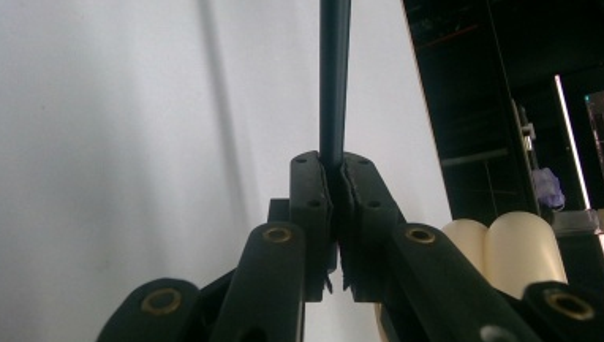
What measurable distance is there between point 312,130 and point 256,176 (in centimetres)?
5.7

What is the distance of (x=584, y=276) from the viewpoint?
51.98 inches

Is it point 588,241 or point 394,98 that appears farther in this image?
point 588,241

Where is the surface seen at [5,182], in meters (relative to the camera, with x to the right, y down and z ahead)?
(-0.072, 0.003, 0.082)

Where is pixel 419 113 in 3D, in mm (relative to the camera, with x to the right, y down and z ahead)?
(136, -67, 397)

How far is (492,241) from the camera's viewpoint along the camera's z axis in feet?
0.625

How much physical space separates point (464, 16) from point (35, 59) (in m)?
2.023

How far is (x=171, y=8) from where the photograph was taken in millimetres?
134

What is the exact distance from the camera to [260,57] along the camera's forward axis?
173mm

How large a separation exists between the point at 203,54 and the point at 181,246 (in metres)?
0.078

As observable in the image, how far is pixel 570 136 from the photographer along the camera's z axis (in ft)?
4.404

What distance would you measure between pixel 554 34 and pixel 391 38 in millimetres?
1547

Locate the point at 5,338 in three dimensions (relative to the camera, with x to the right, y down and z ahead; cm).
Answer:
(-6.7, 3.8, 7.7)

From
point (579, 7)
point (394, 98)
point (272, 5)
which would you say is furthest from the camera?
point (579, 7)

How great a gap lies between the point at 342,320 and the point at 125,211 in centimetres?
12.8

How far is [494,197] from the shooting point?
152.7 cm

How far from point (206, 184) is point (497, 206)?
5.518ft

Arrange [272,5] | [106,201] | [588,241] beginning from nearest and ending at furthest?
[106,201] < [272,5] < [588,241]

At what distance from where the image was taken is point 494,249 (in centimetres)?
18.6

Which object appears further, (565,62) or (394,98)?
(565,62)

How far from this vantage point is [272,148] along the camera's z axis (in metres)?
0.167

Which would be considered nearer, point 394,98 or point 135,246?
point 135,246

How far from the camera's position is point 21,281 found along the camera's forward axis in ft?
0.266
